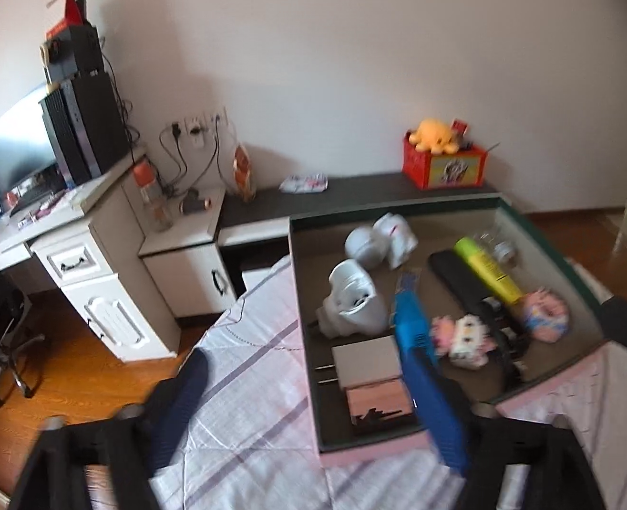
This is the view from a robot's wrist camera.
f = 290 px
Q: Can you measure the yellow highlighter at [485, 263] to the white desk at [87, 253]?
A: 38.0 inches
Q: What is the direct line distance between the rose-gold tin at [378, 406] and the blue stapler at [409, 325]?
A: 3.1 inches
Q: Is the separation between the yellow highlighter at [485, 263] and the camera under 5 inches? True or false?
A: false
Q: Estimate the distance from the camera to the white desk at [87, 253].
A: 27.5 inches
Q: Find the real distance, not the image one, between the point at [305, 122] and the point at [283, 134].
A: 4.1 inches
Q: checking depth order, the rose-gold tin at [378, 406] or the pink block donut at [545, 313] nearer the camera?
A: the rose-gold tin
